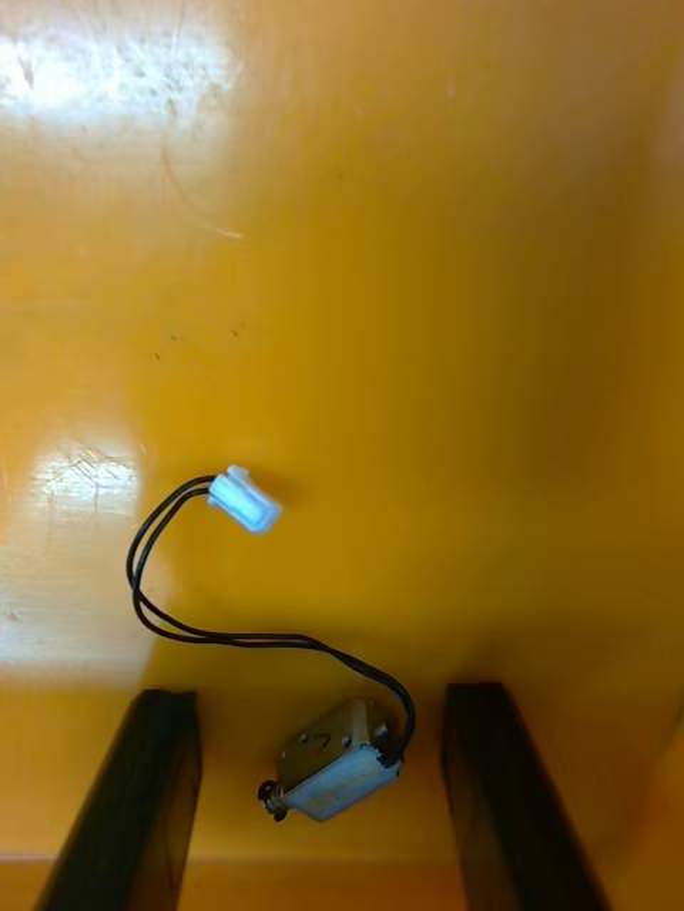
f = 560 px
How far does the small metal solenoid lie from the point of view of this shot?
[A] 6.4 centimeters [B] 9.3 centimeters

B

